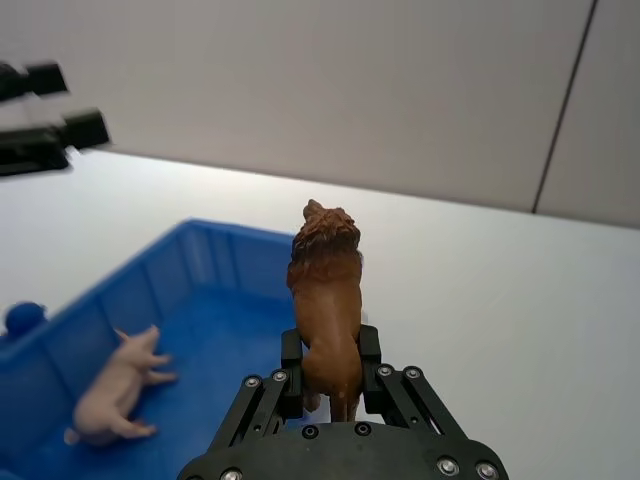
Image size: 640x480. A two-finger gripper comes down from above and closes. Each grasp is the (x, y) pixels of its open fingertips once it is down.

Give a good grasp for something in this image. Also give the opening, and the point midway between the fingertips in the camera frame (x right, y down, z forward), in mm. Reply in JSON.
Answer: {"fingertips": [[82, 460], [175, 356]], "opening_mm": 88, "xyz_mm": [-130, 114, 276]}

